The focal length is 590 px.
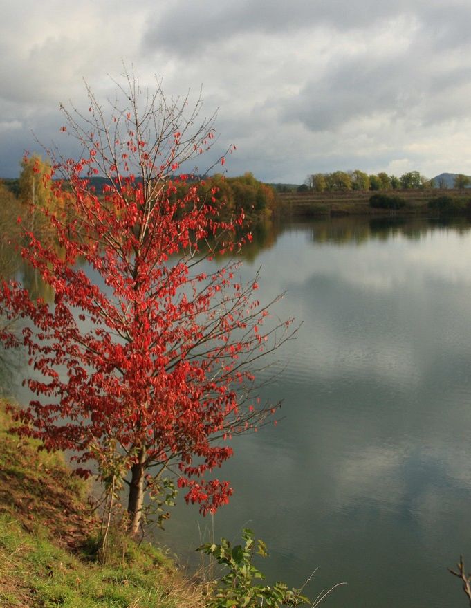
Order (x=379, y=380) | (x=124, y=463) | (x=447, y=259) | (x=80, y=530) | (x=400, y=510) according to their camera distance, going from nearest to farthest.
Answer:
(x=124, y=463) < (x=80, y=530) < (x=400, y=510) < (x=379, y=380) < (x=447, y=259)

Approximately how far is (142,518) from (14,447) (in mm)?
2960

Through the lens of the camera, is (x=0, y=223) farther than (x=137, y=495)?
Yes

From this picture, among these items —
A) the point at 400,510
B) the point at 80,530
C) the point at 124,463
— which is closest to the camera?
the point at 124,463

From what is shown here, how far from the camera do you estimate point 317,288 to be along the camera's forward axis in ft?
88.6

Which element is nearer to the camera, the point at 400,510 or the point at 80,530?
the point at 80,530

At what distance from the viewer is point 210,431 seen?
284 inches

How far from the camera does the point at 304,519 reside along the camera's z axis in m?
8.62

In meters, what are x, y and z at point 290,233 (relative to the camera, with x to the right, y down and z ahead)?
(6.17, -7.87, 66.25)

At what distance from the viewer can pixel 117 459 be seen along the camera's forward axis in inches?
248

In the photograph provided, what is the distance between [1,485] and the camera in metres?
7.81

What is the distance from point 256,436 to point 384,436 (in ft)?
7.95

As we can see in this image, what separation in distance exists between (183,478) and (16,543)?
209 centimetres

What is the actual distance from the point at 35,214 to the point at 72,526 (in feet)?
69.8

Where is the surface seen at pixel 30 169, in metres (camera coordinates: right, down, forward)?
(-13.32, -8.75, 38.53)

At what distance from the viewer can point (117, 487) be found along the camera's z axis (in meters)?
6.46

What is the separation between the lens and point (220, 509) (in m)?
8.95

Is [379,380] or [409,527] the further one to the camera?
[379,380]

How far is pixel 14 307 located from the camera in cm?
747

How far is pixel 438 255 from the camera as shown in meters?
39.5

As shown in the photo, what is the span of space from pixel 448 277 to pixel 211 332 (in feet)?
82.9

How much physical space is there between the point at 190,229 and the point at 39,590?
5.19 meters

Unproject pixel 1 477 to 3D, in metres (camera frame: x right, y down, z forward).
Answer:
(-3.19, 2.36, 8.08)
